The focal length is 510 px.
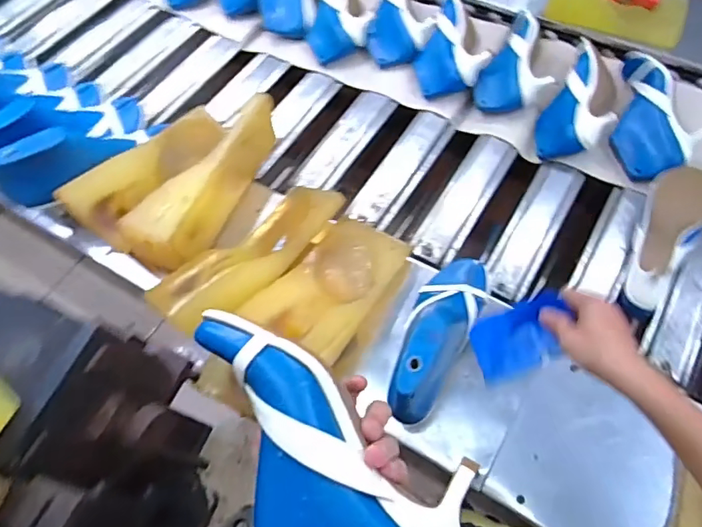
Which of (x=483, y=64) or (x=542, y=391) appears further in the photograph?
(x=483, y=64)

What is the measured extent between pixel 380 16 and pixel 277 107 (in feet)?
0.924

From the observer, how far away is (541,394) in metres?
0.701

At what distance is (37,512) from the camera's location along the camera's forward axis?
0.445m

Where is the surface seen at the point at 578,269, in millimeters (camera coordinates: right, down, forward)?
(376, 9, 807)

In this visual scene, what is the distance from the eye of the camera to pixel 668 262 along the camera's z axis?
0.742 metres

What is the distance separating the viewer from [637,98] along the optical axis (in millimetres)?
847

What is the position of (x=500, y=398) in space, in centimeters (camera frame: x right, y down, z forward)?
(21.1, 18.6, 71.2)

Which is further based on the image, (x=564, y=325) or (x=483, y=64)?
(x=483, y=64)

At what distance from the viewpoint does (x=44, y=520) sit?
17.79 inches

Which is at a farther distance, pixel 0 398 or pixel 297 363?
pixel 0 398

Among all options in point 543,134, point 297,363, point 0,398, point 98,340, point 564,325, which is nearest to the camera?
point 297,363

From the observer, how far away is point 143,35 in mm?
1148

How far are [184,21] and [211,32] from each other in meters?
0.064

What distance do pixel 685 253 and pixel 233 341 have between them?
735mm

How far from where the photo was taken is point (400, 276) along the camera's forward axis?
31.57 inches

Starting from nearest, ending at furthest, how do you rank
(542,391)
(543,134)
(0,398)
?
(0,398) < (542,391) < (543,134)

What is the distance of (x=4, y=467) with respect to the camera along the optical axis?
452 millimetres

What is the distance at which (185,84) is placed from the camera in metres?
1.064

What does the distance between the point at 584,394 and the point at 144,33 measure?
1135 mm

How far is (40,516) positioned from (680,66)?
1123 millimetres

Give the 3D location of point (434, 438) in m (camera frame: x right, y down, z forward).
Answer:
(0.120, 0.241, 0.729)

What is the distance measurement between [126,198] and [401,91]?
0.536m
